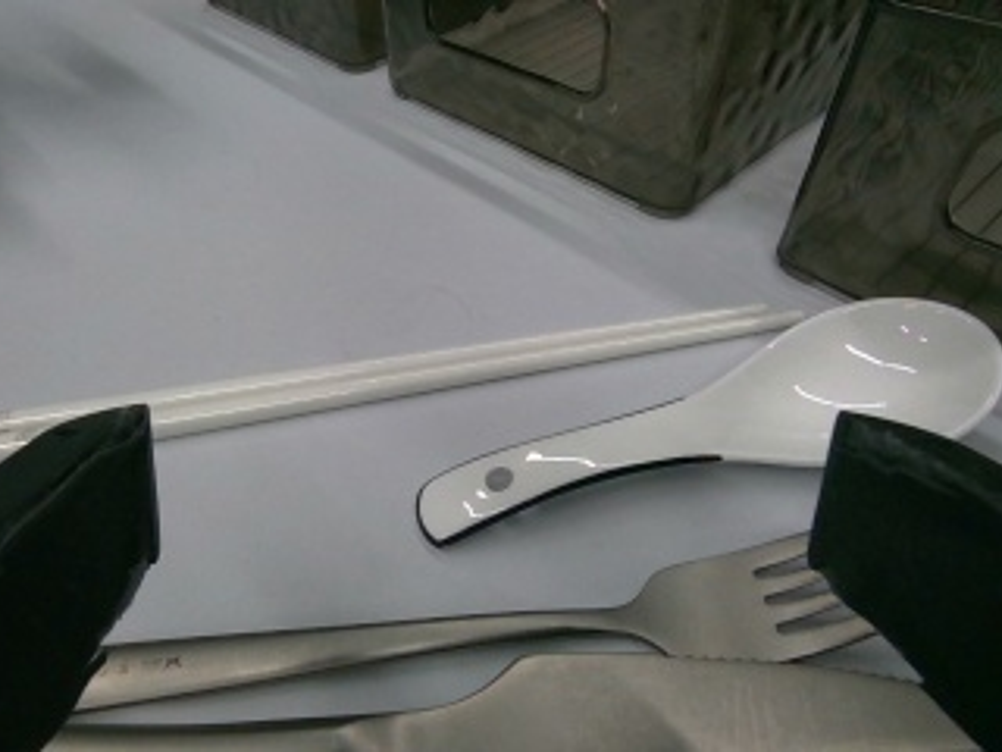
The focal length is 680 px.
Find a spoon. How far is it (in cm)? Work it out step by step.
Position in the image: (893, 358)
Endpoints: (471, 460), (1001, 350)
Span in the image = sqrt((1001 - 471)^2 + (460 - 350)^2) = 541 px
Real span ≈ 12.3 cm
Depth = focal length * real span / span in the image = 680 * 12.3 / 541 = 15.5 cm
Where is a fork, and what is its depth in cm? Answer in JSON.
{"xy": [715, 606], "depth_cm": 14.2}
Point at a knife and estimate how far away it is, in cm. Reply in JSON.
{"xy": [577, 703], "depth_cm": 13.3}
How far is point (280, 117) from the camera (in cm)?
29.8
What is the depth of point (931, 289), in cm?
17.3
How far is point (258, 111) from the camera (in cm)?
30.3
